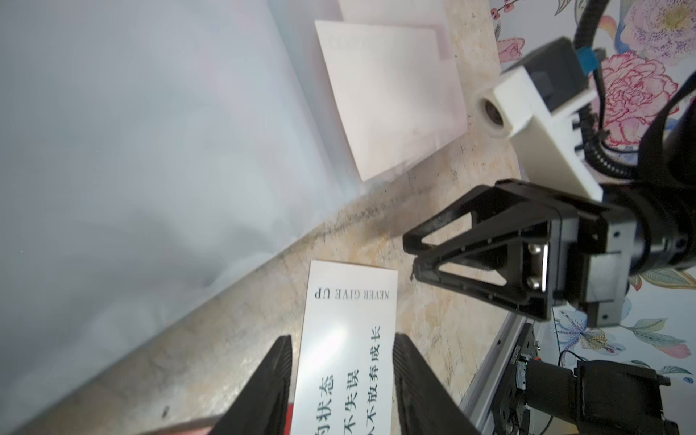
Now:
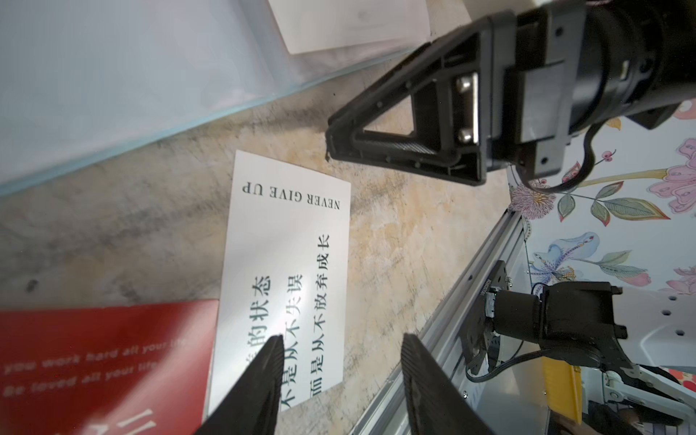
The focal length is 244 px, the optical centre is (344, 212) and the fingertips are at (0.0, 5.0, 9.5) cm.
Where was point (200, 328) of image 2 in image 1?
out of view
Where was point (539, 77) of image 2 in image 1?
[601, 261]
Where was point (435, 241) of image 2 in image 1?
[468, 313]
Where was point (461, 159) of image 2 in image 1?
[529, 300]
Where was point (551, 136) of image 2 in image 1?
[611, 300]
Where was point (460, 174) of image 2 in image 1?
[527, 310]
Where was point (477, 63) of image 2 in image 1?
[548, 239]
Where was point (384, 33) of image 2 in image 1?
[432, 140]
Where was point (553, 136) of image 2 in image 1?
[612, 300]
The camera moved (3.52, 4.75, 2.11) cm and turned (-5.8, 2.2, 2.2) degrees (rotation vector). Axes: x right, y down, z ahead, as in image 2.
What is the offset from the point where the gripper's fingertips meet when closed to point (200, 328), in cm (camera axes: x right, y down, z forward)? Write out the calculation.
In image 1: out of view, so can't triangulate
Depth ≈ 12.3 cm
Right of the camera ≈ -7.3 cm
Down from the camera ≈ 5.5 cm
From the fingertips = (right, down, depth) - fingertips = (-7.3, 5.5, 12.3) - (0.0, 5.0, 9.5) = (-7.3, 0.5, 2.8) cm
If I closed now, would that point be between the fingertips? no
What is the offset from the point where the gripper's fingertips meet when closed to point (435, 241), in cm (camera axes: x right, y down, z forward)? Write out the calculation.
In image 1: (468, 313)
Lens distortion: small, but non-square pixels can throw off triangulation
Depth ≈ 29.6 cm
Right of the camera = (x - centre x) * depth / focal length = (435 - 344) * 29.6 / 244 = 11.0 cm
Down from the camera = (y - centre y) * depth / focal length = (241 - 212) * 29.6 / 244 = 3.5 cm
From the fingertips = (right, down, depth) - fingertips = (11.0, 3.5, 29.6) - (0.0, 5.0, 9.5) = (11.0, -1.5, 20.1) cm
If I closed now, would that point be between the fingertips? no
